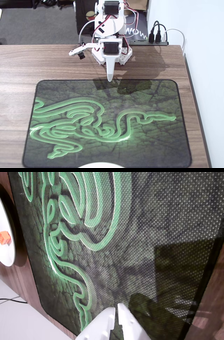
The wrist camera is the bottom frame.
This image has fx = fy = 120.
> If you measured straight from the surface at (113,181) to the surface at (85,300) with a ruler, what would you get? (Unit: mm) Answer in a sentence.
The surface at (85,300) lies at a distance from the surface at (113,181) of about 154 mm.
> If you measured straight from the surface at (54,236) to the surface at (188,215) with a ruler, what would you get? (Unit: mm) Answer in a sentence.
The surface at (188,215) lies at a distance from the surface at (54,236) of about 160 mm.
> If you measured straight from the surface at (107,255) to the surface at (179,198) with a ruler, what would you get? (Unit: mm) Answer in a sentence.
The surface at (179,198) lies at a distance from the surface at (107,255) of about 77 mm.
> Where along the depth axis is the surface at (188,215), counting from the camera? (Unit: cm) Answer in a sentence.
The surface at (188,215) lies at roughly 8.1 cm from the camera.
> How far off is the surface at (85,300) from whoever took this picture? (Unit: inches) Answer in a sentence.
The distance from the camera to the surface at (85,300) is 7.3 in.
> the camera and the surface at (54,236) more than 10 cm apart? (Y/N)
Y.
